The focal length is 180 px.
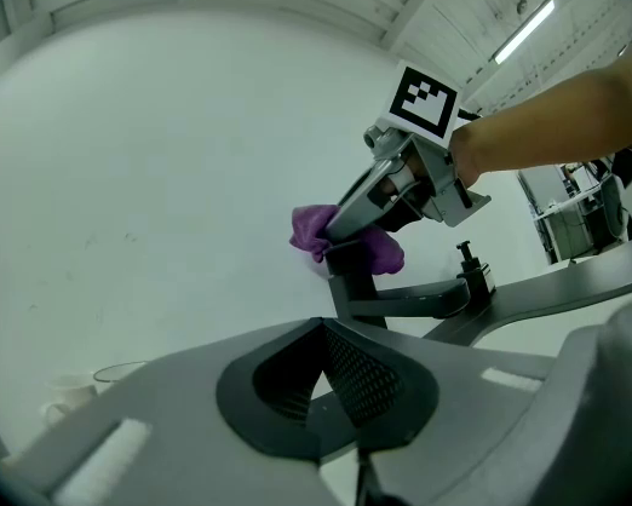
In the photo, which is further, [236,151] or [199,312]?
[236,151]

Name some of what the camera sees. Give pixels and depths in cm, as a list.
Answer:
- faucet [355, 285]: 19.9 cm
- cloth [311, 225]: 19.1 cm

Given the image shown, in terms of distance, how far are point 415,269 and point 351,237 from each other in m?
0.22

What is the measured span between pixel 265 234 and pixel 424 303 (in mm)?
210

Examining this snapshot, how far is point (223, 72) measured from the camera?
30.4 centimetres

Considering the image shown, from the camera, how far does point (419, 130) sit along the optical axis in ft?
0.38

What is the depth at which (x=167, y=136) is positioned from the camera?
0.23m

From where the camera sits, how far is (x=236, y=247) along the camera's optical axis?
234mm

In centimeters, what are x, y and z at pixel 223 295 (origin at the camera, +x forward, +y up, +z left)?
(21.3, -5.5, 11.4)

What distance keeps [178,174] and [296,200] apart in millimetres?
188

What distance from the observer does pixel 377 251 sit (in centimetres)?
19.8

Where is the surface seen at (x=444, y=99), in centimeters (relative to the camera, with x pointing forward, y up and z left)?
(10.3, 12.9, -11.1)

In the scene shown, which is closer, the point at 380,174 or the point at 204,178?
the point at 380,174

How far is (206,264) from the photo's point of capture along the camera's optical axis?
0.21 meters

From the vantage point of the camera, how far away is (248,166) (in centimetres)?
26.8

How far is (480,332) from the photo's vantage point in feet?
0.69

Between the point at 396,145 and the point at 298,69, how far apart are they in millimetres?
563

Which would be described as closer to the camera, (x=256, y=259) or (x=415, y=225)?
(x=256, y=259)
